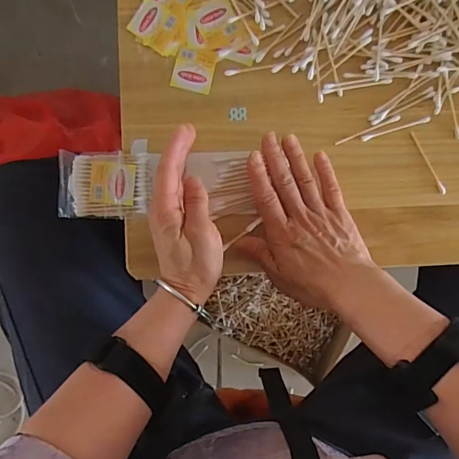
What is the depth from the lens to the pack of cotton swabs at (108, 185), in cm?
43.2
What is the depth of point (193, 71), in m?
0.440
